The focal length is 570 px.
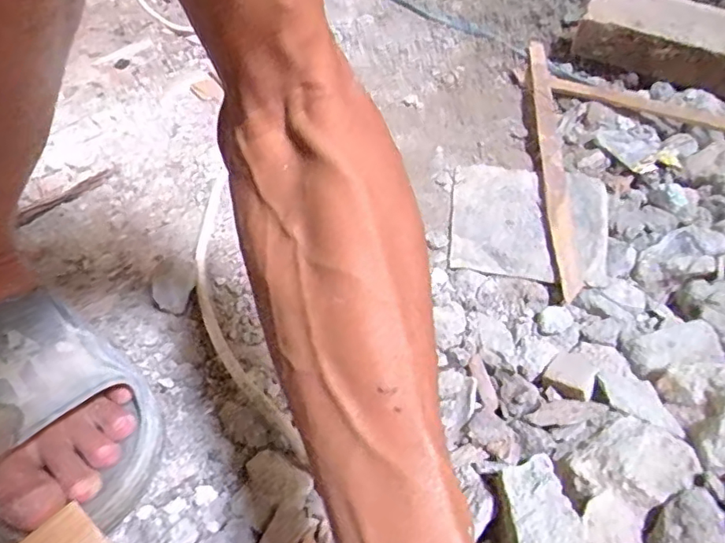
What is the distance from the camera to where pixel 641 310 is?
47.9 cm

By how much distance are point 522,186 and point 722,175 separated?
0.206 meters

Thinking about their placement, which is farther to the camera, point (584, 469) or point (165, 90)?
point (165, 90)

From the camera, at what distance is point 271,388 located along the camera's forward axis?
415mm

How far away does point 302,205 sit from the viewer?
0.239m

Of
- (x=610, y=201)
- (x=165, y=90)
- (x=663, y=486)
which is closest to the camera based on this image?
(x=663, y=486)

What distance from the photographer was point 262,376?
0.418m

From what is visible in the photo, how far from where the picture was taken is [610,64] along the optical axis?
29.80 inches

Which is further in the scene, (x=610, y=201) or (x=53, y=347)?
(x=610, y=201)

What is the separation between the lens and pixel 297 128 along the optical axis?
240 millimetres

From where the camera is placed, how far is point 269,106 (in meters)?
0.245

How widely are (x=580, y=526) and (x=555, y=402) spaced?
0.096m

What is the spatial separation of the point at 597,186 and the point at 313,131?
1.455 ft

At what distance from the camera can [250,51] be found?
23.0 cm

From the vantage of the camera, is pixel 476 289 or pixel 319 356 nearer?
pixel 319 356

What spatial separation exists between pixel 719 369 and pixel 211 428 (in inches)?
14.08

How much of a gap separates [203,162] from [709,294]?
0.521 meters

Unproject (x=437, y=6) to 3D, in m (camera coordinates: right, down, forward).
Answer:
(0.121, -0.425, 0.906)

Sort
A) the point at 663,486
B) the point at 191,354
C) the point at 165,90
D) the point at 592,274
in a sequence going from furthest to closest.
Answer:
the point at 165,90 > the point at 592,274 > the point at 191,354 > the point at 663,486

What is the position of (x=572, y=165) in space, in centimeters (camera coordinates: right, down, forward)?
(23.0, -11.6, 61.9)

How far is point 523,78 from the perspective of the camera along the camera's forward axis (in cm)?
74.7

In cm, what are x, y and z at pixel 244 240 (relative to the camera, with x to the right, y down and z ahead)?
(-5.5, -1.5, 26.4)

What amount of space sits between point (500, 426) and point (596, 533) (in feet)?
0.279
